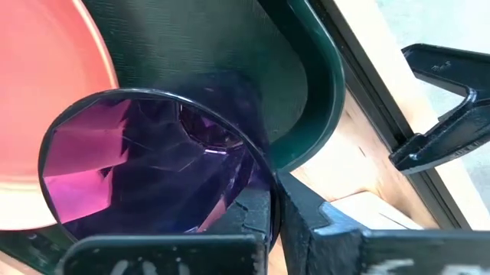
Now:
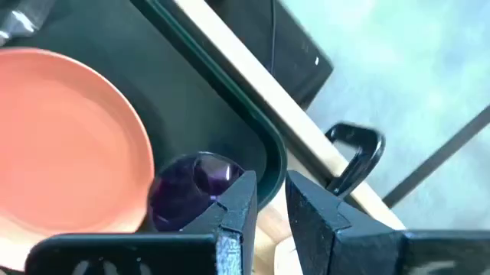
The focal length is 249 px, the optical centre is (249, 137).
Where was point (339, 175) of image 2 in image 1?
[424, 131]
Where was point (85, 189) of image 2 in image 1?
[31, 121]
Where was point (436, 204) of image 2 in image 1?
hidden
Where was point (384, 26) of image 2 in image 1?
out of view
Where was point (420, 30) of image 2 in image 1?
out of view
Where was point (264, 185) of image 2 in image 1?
[299, 136]
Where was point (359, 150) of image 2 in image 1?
[471, 96]
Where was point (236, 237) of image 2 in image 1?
on the gripper
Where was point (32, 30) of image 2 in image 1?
out of view
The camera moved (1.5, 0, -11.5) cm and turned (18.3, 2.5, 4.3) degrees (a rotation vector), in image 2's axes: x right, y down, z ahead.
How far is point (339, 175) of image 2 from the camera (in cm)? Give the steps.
Same point in image 1: (424, 131)
Lens distortion: small
Without the rotation = (424, 131) rotated by (-18.3, -2.5, -4.3) degrees = (416, 198)
Parallax in x = 416 - 339 = 77 px
Pixels from centre = 416 - 249 = 167 px
Depth = (focal length * move right - pixels from centre * move ahead) / parallax = (249 * 1.5 - 167 * (-11.5)) / 77 = (373.5 - (-1920.5)) / 77 = 2294 / 77 = 29.8 cm
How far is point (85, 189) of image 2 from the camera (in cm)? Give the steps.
Same point in image 1: (31, 121)
Lens distortion: small
Without the rotation = (31, 121) rotated by (-18.3, -2.5, -4.3) degrees = (3, 222)
Parallax in x = 3 - 85 = -82 px
Pixels from centre = 3 - 249 = -246 px
Depth = (focal length * move right - pixels from centre * move ahead) / parallax = (249 * 1.5 - (-246) * (-11.5)) / (-82) = (373.5 - 2829) / (-82) = -2455.5 / (-82) = 29.9 cm
